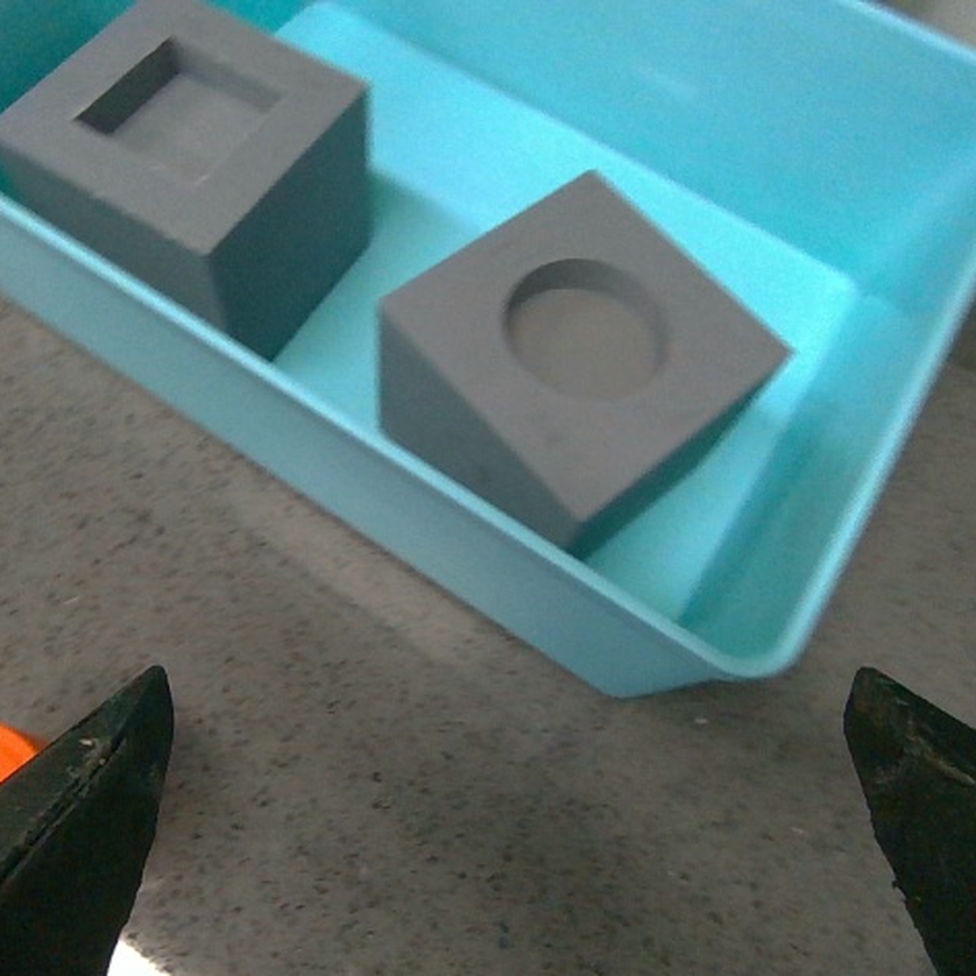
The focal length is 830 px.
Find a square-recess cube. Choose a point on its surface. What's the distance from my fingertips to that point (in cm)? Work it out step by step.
Where the fingertips would meet: at (490, 691), depth ≈ 10.0 cm
Square-recess cube: at (191, 145), depth ≈ 27.9 cm
Forward = object depth − fingertip depth = 27.9 − 10.0 = 17.9 cm
Right of the fingertips ≈ -8.8 cm
Down from the fingertips ≈ -14.5 cm
Straight-line distance = √(forward² + right² + down²) = √(17.9² + (-8.8)² + (-14.5)²) = 24.7 cm
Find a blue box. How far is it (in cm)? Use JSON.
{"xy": [834, 156], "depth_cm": 31.8}
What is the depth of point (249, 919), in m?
0.248
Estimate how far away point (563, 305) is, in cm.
25.9
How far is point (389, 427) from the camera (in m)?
0.293
